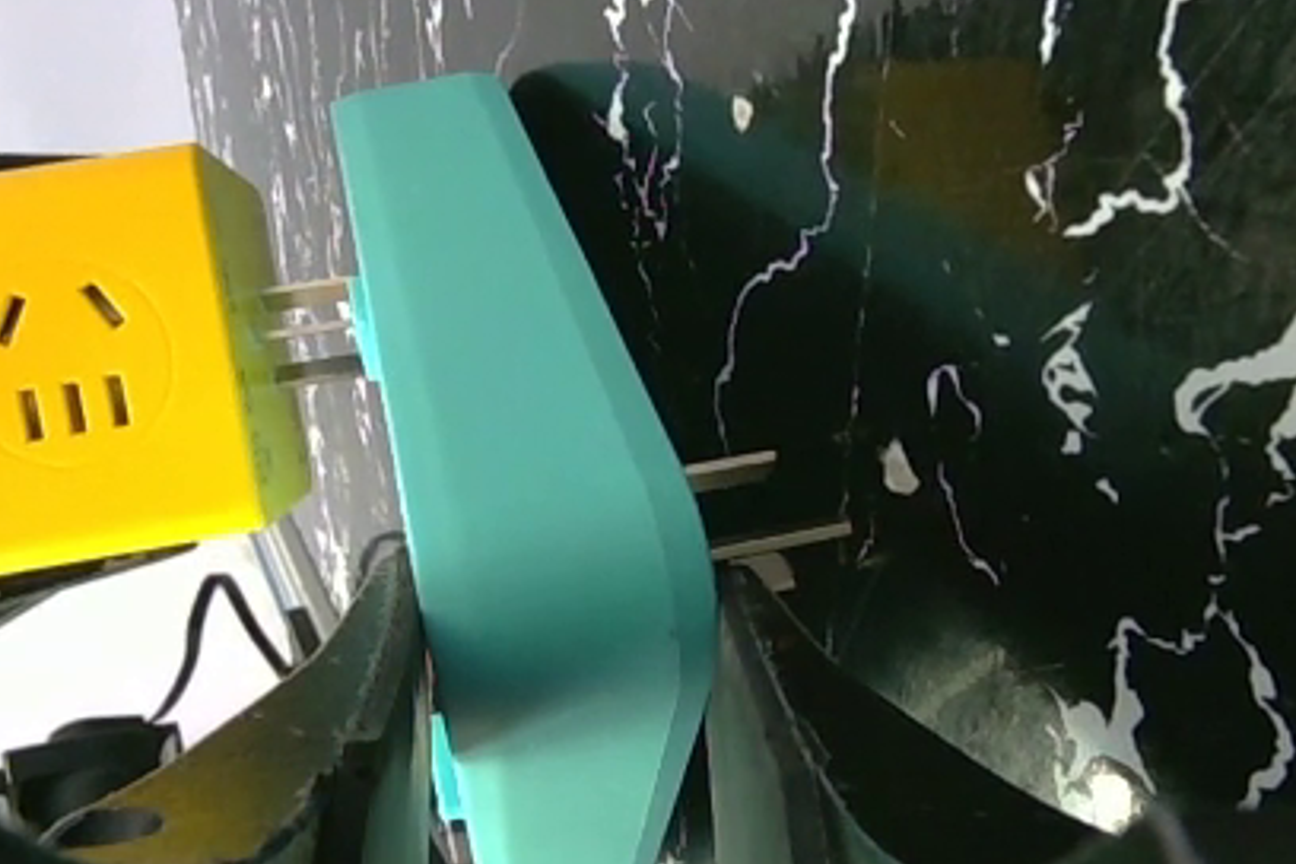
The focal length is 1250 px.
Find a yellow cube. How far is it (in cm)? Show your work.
Position in the image: (46, 398)
Endpoints: (26, 172), (92, 557)
Apparent size = sqrt((92 - 26)**2 + (557 - 172)**2) = 391 px
Real size ~ 5.7 cm
Distance = focal length * real size / apparent size = 1250 * 5.7 / 391 = 18.2 cm
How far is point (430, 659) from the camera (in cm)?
12.6
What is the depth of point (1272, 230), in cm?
9.0
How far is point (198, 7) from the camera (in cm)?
56.2
